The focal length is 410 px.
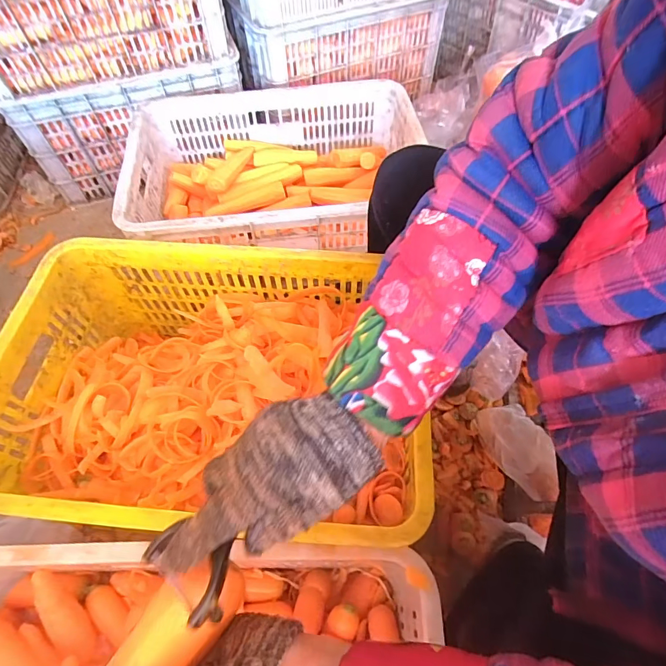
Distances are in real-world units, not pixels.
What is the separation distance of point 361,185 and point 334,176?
0.059 metres

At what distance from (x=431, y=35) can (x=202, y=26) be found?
2.022ft

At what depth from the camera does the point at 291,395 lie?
458 millimetres

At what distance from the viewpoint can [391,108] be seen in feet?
2.792

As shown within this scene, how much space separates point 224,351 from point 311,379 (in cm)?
14.4

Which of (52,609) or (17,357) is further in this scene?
(17,357)

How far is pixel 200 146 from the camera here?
34.62 inches

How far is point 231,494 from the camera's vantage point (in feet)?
0.776

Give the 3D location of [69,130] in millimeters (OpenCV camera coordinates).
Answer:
(-581, -447, 896)

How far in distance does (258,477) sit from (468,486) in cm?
54.3

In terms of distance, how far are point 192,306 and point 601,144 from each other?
0.620 meters

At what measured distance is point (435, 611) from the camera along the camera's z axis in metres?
0.350

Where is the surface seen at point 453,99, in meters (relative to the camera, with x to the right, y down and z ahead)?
(0.314, -0.607, 1.059)

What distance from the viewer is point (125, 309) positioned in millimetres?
716

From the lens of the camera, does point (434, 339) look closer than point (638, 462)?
No

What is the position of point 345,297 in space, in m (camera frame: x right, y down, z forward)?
(0.020, -0.055, 0.633)

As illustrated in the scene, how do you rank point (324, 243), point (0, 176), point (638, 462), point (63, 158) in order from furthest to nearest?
point (0, 176) > point (63, 158) > point (324, 243) > point (638, 462)

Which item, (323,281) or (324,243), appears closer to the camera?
(323,281)

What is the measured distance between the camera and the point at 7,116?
0.843 m

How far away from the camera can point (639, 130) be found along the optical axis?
0.611 ft

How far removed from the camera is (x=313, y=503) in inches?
9.80

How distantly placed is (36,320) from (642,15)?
2.142 ft

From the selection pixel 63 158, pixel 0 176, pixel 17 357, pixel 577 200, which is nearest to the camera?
pixel 577 200
